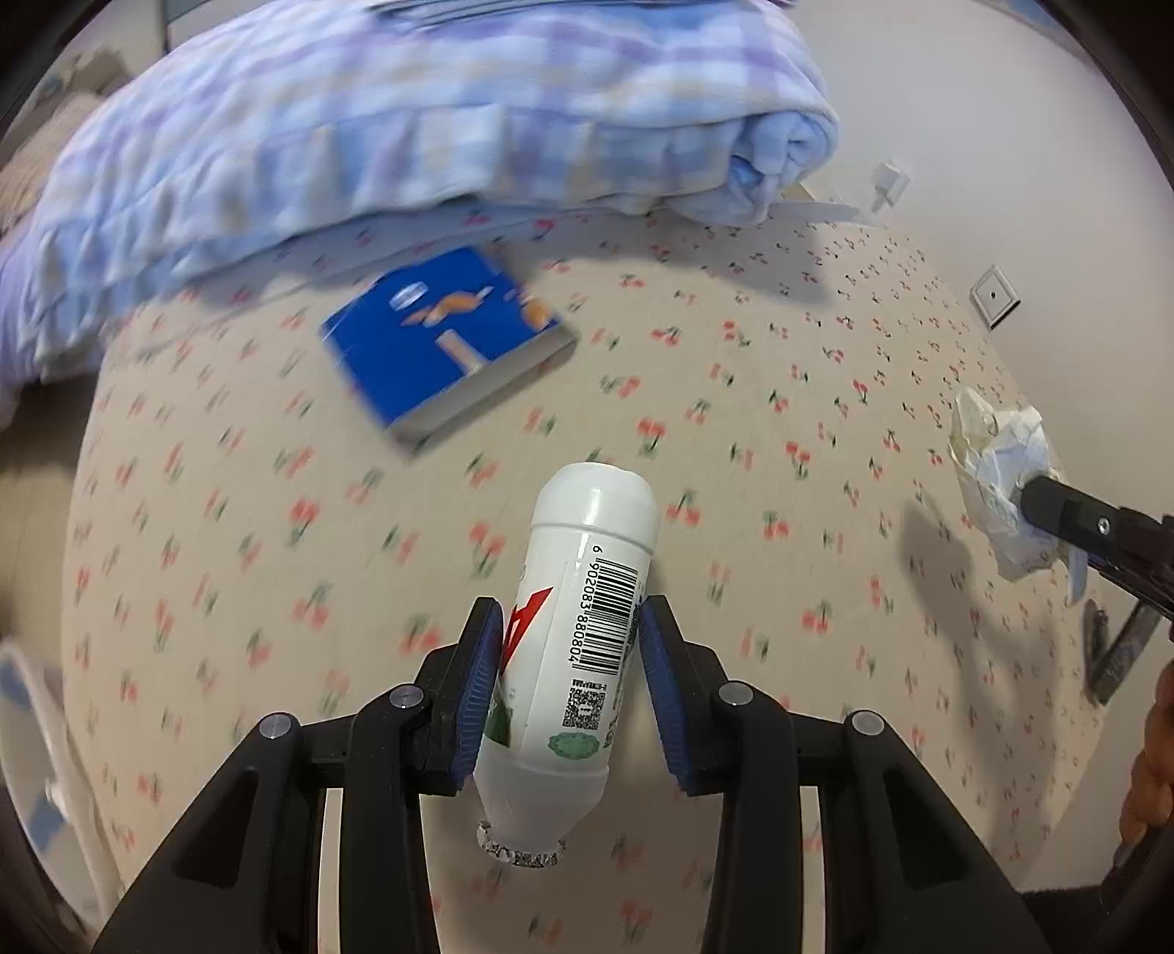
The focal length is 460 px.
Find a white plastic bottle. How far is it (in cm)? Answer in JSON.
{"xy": [540, 773], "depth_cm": 8.9}
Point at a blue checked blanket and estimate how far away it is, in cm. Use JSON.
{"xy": [401, 124], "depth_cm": 15.5}
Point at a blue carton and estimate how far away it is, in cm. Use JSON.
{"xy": [442, 332], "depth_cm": 18.2}
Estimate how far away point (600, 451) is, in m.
0.190
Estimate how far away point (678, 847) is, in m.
0.126
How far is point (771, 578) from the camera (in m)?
0.176
